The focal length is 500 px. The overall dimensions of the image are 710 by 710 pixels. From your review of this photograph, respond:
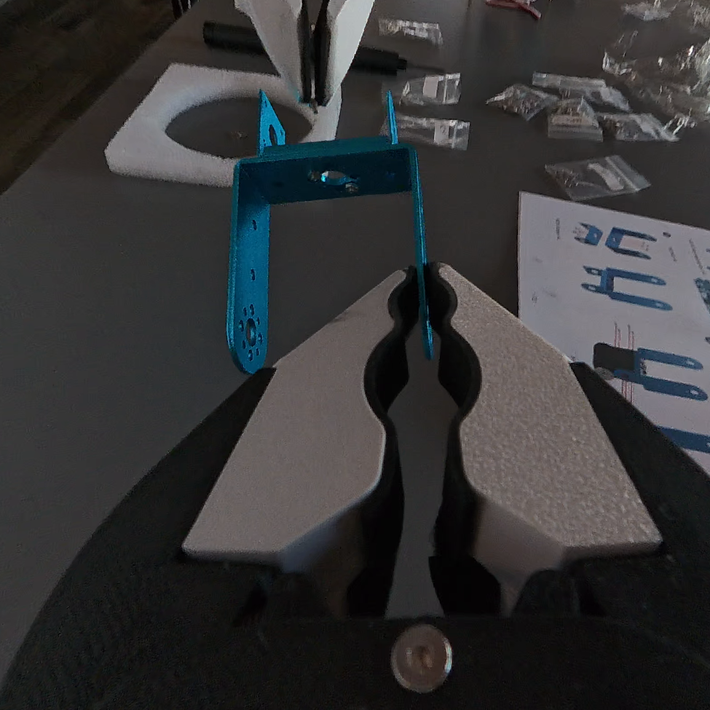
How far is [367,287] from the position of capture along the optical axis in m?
0.244

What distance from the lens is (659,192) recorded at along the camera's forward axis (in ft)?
1.000

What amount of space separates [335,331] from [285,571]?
0.052 m

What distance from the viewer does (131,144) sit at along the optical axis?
0.287 m

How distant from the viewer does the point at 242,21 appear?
1.420 feet

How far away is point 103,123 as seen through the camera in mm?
320

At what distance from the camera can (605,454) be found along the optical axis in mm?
74

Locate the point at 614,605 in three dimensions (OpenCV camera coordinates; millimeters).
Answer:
(31, 29, 57)

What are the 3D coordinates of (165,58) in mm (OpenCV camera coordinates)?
(-138, -227, 380)

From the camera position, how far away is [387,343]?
0.334ft

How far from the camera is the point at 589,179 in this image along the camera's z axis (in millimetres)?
307

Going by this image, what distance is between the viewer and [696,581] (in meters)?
0.057

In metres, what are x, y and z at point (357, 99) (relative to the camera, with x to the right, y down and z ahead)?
(0.004, -0.194, 0.359)
